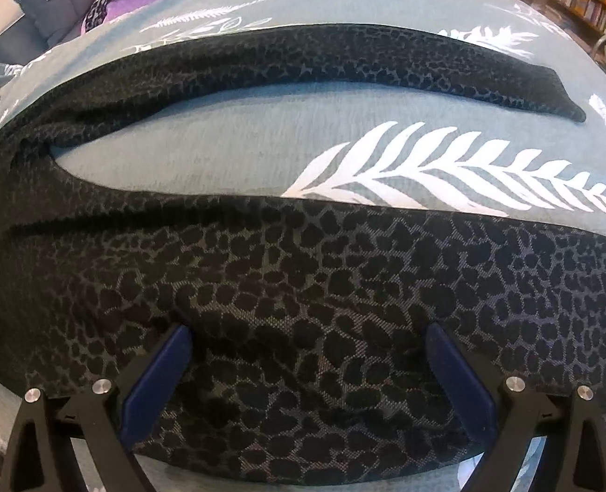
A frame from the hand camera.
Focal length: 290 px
The range from the camera to pixel (282, 463) is 0.084m.
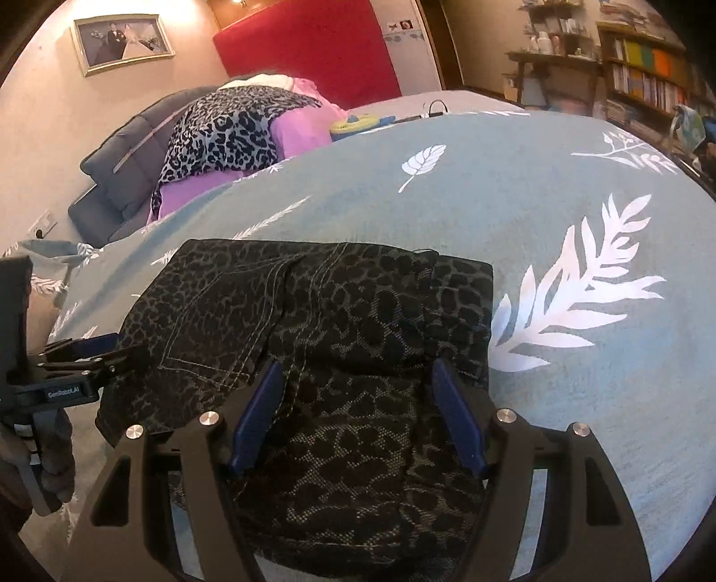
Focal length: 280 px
The range from the camera to pixel (338, 167) is 0.346m.
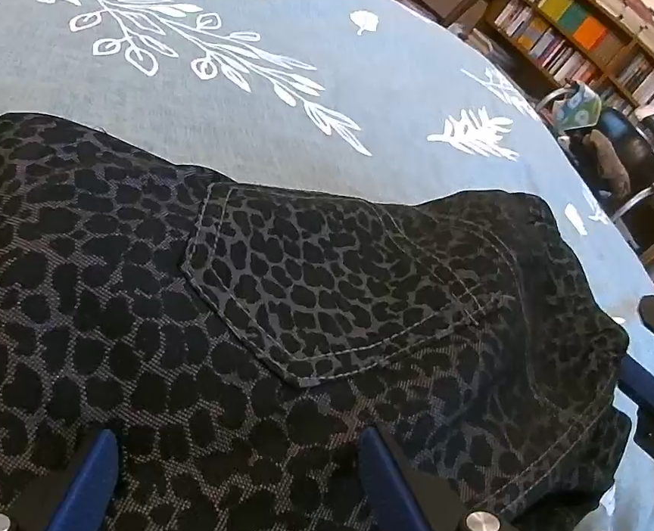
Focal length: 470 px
The range from the camera to pixel (110, 402) is 0.110m.
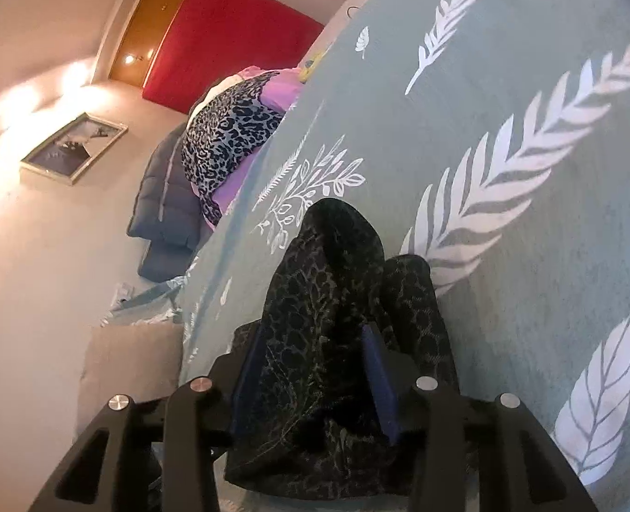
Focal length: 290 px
The range from the camera to pixel (141, 284) is 1.360m.
